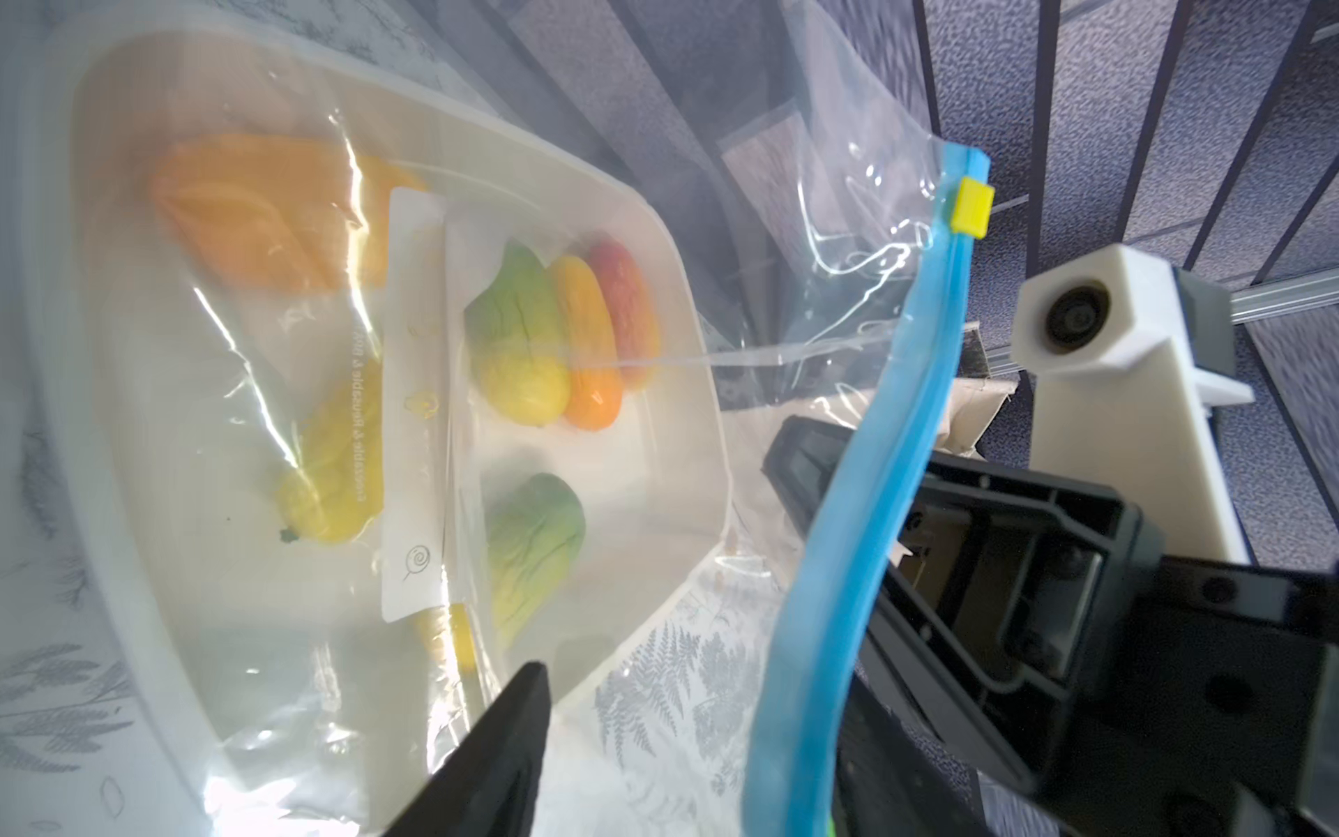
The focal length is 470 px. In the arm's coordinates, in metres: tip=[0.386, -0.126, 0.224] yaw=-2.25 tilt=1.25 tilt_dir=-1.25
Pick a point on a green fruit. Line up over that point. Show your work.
Green fruit: pixel (523, 393)
Spot straight below the gripper: (677, 682)
Error right in the picture ~ 0.078 m, ignoring height (the point only appears left of the landing spot because of the viewpoint)
Error up in the picture ~ 0.145 m
Picture right, in the arm's axes = (cos(yaw), sin(yaw)) = (cos(-2.25), sin(-2.25)) = (-0.628, -0.778)
Picture up, in the arm's axes = (-sin(yaw), cos(yaw)) = (0.778, -0.628)
Move = error right * picture right + error up * picture up = 0.078 * (-0.628, -0.778) + 0.145 * (0.778, -0.628) = (0.064, -0.152) m
Goal = tip + move = (0.386, -0.126) + (0.064, -0.152) = (0.450, -0.278) m
Distance to move = sqrt(0.064**2 + (-0.152)**2) = 0.165 m
Lined up already (within 0.02 m)? 0.165 >= 0.02, so no
